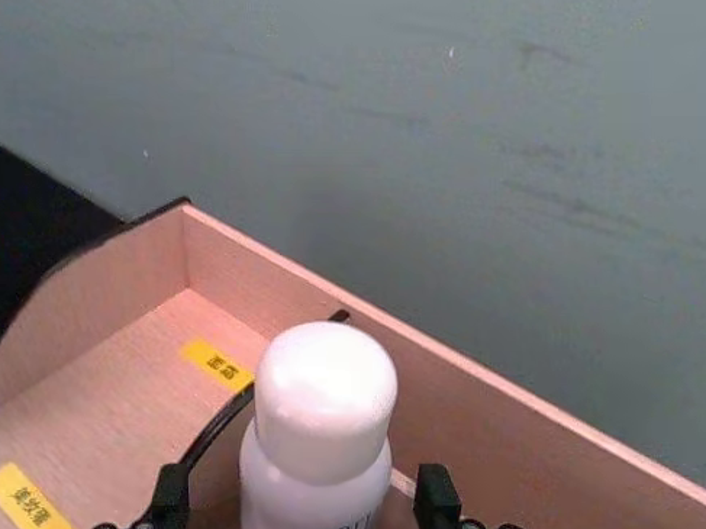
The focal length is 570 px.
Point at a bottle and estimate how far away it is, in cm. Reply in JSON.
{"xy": [316, 460], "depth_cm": 13.8}
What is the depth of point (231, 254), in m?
0.28
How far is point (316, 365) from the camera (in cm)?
13.8
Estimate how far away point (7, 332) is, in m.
0.25
